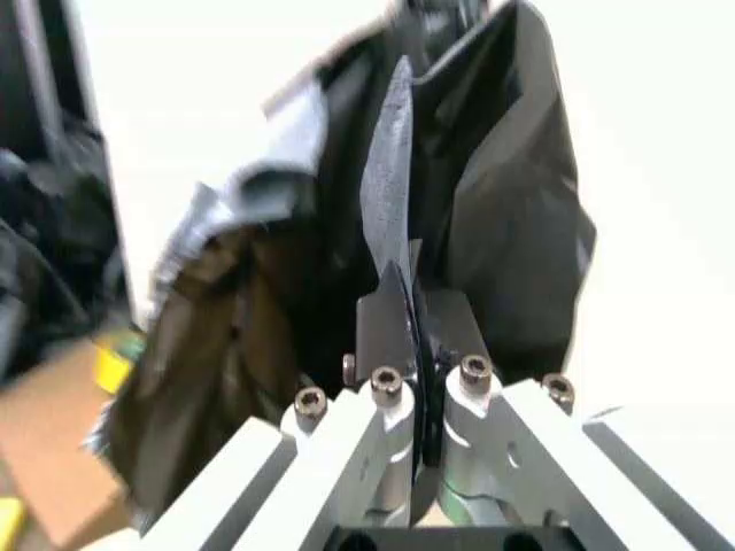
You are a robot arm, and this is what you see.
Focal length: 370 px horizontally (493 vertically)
[INFO] camera depth of the point at (94, 302) (mm): 818
[INFO] lens-to-point at (712, 47) distance (mm): 230
[INFO] far object the point at (90, 387) vs the point at (609, 366): point at (90, 387)
[INFO] the point at (90, 387) → the point at (712, 47) length (mm): 836
[INFO] the point at (270, 92) depth from viewpoint (mm): 429
[INFO] true distance the point at (142, 173) to the point at (609, 366) (mm): 660
[INFO] straight-line distance the point at (270, 92) to the point at (606, 346) (mm): 389
